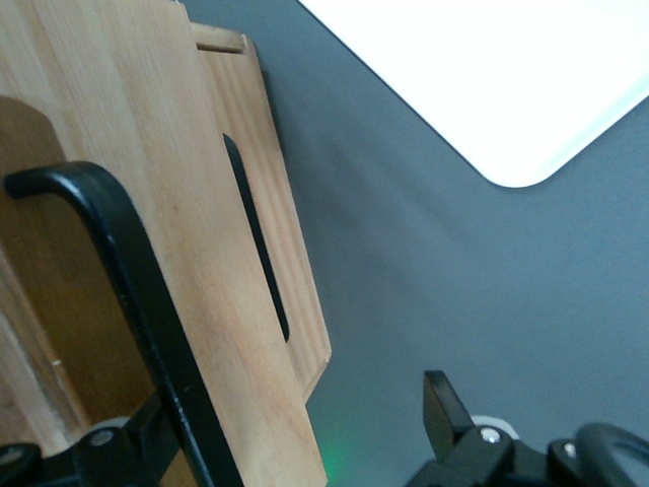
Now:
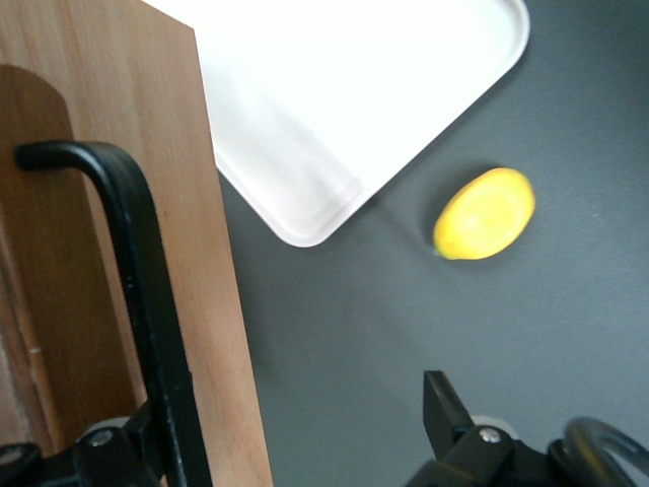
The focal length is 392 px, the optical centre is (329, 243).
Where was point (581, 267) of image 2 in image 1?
out of view
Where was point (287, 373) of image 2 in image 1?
[479, 331]
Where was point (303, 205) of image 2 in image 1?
[517, 137]
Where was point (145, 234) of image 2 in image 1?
on the gripper
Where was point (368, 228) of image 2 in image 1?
[604, 158]
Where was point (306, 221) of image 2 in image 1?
[520, 157]
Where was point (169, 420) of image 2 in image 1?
on the gripper
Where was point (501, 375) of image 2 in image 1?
out of view
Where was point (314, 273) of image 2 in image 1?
[524, 218]
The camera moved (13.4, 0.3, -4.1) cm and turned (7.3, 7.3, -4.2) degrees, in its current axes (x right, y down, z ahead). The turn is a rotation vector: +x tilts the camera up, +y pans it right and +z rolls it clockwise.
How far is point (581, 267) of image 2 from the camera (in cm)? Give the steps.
Match in image 1: out of view, so can't triangulate
Depth by eye ≈ 31.9 cm
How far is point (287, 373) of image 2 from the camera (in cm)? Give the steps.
Match in image 1: (479, 331)
Lens distortion: small
With the camera's turn undone = (479, 331) rotated by (-7.3, -7.3, 4.2) degrees = (420, 390)
Parallax in x = 420 - 287 = 133 px
Pixels from centre = 420 - 329 = 91 px
Depth = (focal length · move right - pixels from centre · move ahead) / parallax = (392 · 13.4 - 91 · (-4.1)) / 133 = (5252.8 - (-373.1)) / 133 = 5625.9 / 133 = 42.3 cm
